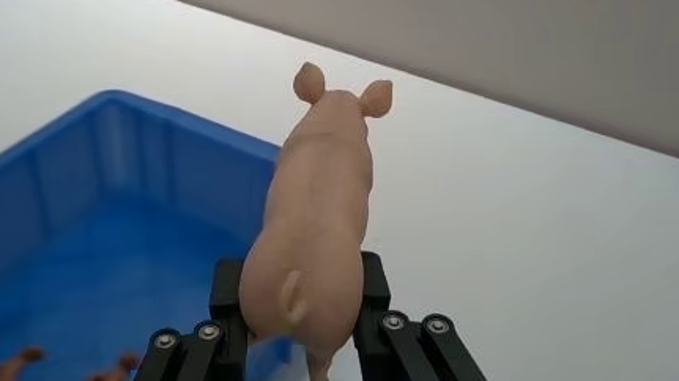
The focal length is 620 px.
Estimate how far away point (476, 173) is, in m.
0.455
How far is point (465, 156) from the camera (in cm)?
47.1
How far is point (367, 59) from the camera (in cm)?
61.1
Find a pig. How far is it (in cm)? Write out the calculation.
Location: (301, 279)
Edge pixels: (265, 218), (362, 240)
Apparent size = √((362 − 265)² + (240 − 218)²) = 99 px
Actual size ≈ 2.5 cm
Distance = focal length × actual size ÷ apparent size = 620 × 2.5 ÷ 99 = 15.7 cm
